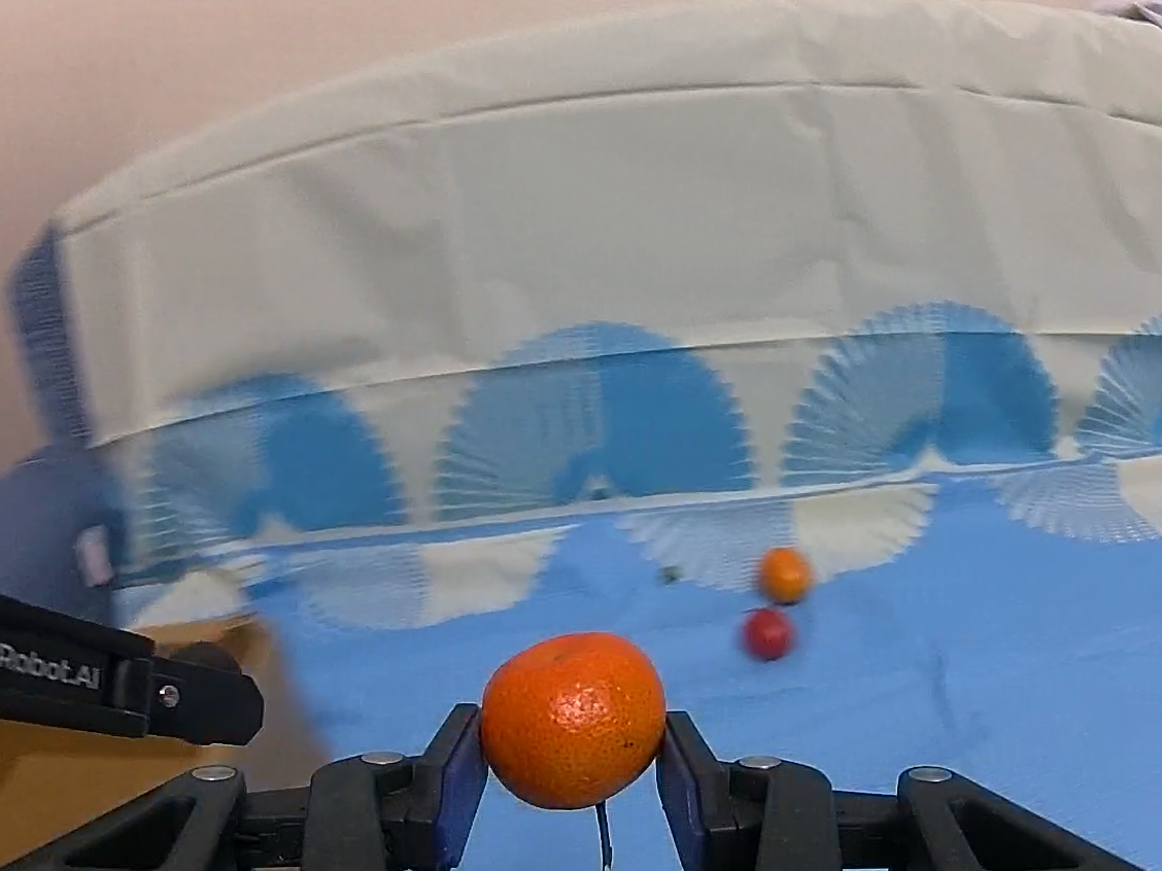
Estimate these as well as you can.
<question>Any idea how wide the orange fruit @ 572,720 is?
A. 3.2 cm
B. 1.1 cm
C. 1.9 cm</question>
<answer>A</answer>
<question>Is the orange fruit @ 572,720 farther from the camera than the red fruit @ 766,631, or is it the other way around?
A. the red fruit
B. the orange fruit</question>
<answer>A</answer>
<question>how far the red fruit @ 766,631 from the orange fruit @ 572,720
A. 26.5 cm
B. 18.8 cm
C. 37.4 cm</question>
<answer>C</answer>
